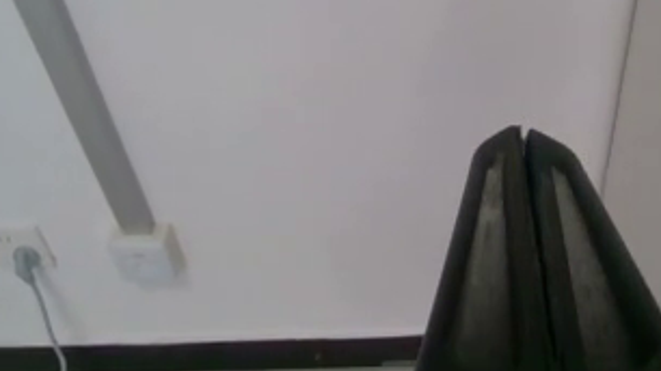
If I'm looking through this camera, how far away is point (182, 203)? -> 40 in
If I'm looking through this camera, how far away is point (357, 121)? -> 35 in
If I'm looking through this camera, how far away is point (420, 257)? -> 41 in
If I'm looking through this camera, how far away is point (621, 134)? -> 31 in
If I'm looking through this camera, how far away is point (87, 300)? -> 46 in
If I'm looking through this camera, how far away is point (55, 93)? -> 35 in
